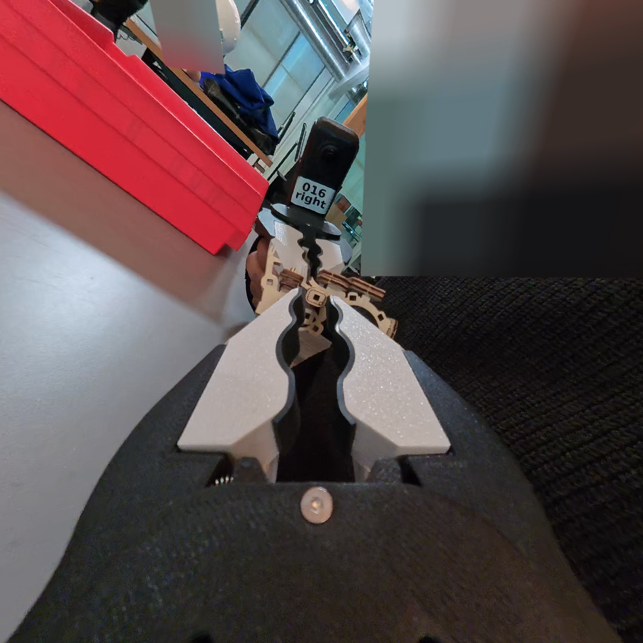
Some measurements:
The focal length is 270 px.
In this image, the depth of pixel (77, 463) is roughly 118 mm.
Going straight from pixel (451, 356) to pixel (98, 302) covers 253 mm.
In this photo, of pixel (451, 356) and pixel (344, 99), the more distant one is pixel (344, 99).
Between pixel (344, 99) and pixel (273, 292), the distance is 6100 mm.
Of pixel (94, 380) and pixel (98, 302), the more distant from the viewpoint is pixel (98, 302).
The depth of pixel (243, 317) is 306 mm.
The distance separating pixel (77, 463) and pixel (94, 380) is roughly 45 mm.
